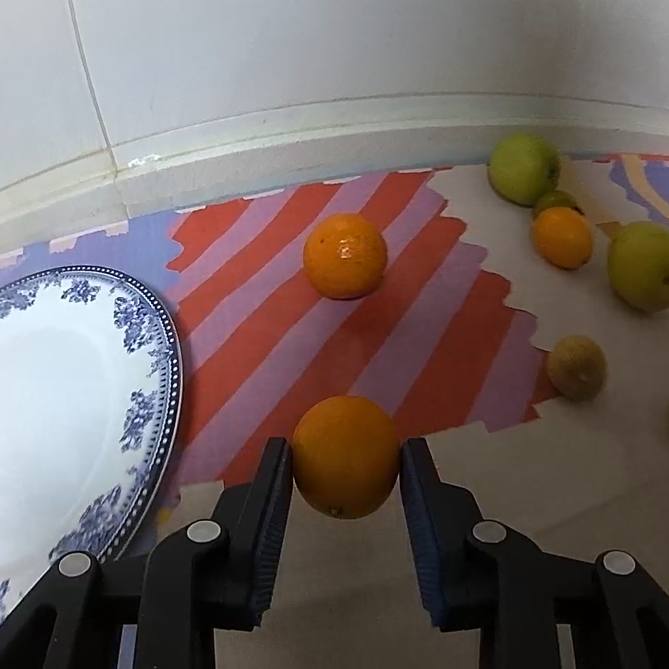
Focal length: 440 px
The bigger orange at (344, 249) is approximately 4.0 cm in width.
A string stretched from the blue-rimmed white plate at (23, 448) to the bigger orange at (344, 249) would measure 17.9 cm.
